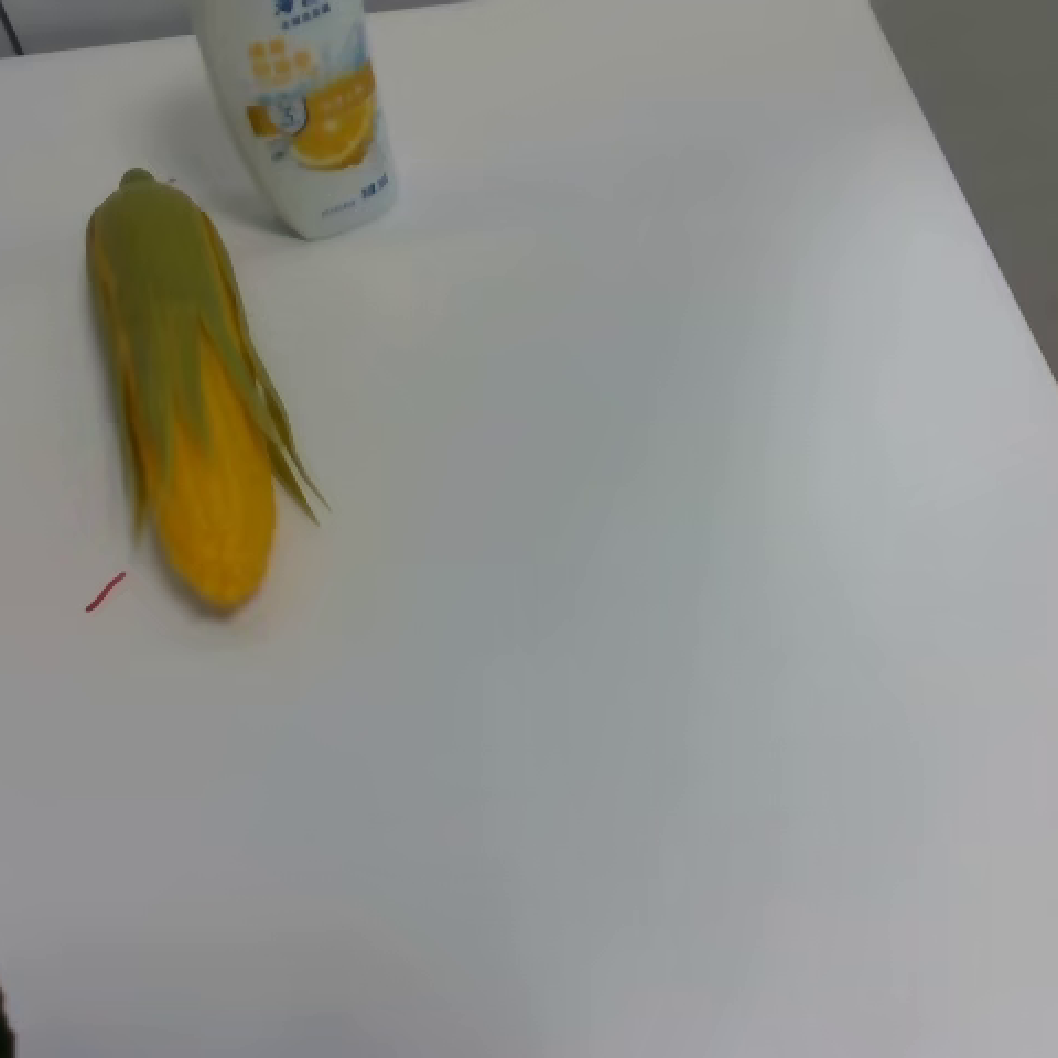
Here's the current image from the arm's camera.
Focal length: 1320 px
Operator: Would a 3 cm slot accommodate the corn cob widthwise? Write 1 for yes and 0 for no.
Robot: 0
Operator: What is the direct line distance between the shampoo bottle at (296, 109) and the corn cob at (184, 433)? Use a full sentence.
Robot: The estimated distance from the corn cob to the shampoo bottle is 12.8 cm.
